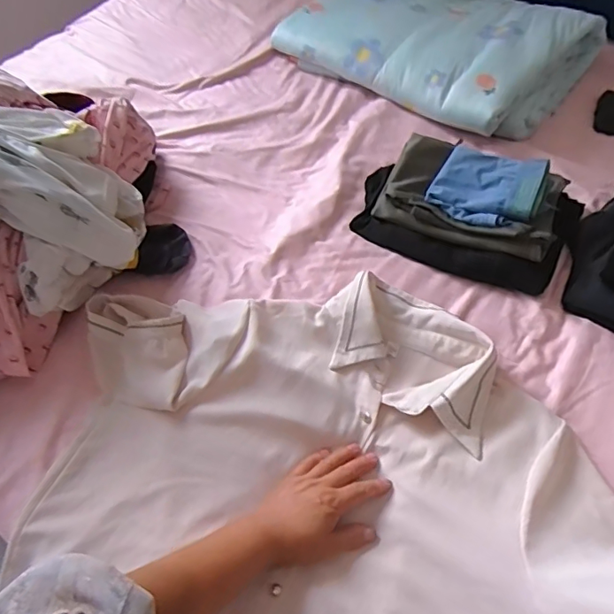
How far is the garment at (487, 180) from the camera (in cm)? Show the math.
Edges: (433, 179), (542, 198)
Actual size ~ 16.0 cm
Size in pixels = sqrt((542 - 433)**2 + (198 - 179)**2) = 111 px
Focal length ~ 490 px
Distance from the camera = focal length * actual size / size in pixels = 490 * 16.0 / 111 = 70.6 cm
